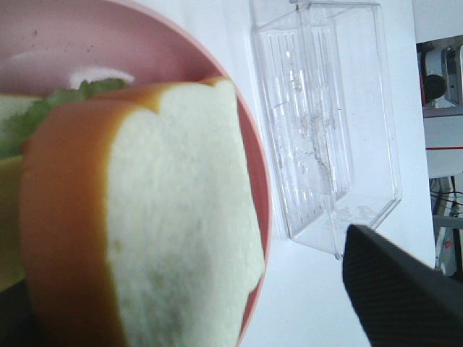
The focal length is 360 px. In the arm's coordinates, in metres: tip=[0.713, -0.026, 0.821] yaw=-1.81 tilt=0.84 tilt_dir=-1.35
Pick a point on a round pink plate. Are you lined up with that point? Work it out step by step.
Round pink plate: at (58, 43)
Spot straight below the gripper: (103, 214)
Error right in the image ~ -0.025 m
Error up in the image ~ 0.079 m
Image right, in the arm's axes = (cos(yaw), sin(yaw)) = (cos(-1.81), sin(-1.81)) = (-0.237, -0.972)
Image up, in the arm's axes = (-sin(yaw), cos(yaw)) = (0.972, -0.237)
Move = error right * image right + error up * image up = -0.025 * (-0.237, -0.972) + 0.079 * (0.972, -0.237) = (0.083, 0.006) m
New position = tip + move = (0.713, -0.026) + (0.083, 0.006) = (0.796, -0.020) m
Length of the move = sqrt(0.083**2 + 0.006**2) = 0.083 m
Lined up (within 0.02 m)? 0.083 >= 0.02, so no
